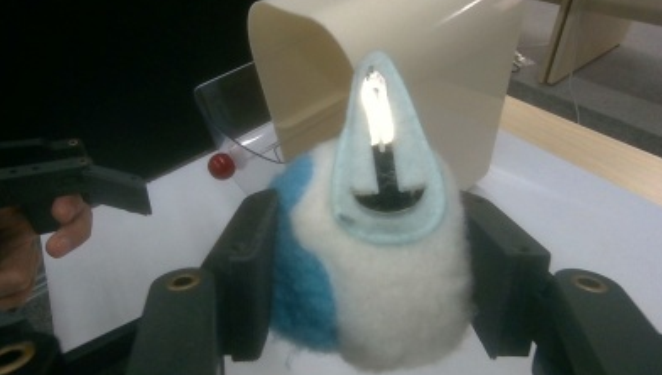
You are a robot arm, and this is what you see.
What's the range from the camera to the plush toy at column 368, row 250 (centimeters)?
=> The camera is 8.2 centimetres from the plush toy at column 368, row 250.
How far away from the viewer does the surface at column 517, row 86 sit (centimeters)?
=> Approximately 170.1 centimetres.
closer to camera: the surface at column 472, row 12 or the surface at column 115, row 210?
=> Looks like the surface at column 472, row 12.
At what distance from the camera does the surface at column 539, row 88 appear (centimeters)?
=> Looks like 166.3 centimetres.
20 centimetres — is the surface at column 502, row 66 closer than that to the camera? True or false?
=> false
